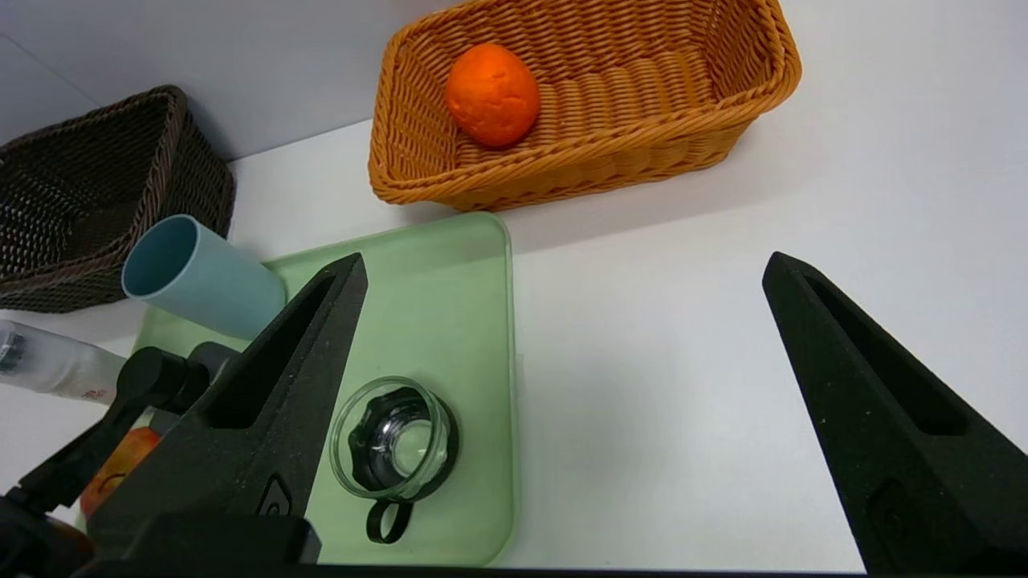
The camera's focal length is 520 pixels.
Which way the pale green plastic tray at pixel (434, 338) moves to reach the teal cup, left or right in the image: left.
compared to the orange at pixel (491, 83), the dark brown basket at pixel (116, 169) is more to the left in this shot.
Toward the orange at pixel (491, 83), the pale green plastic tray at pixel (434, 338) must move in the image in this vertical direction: up.
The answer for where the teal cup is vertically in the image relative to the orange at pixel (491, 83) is down.
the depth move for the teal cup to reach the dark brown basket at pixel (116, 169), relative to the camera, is farther
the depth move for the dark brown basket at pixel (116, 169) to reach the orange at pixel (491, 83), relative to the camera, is closer
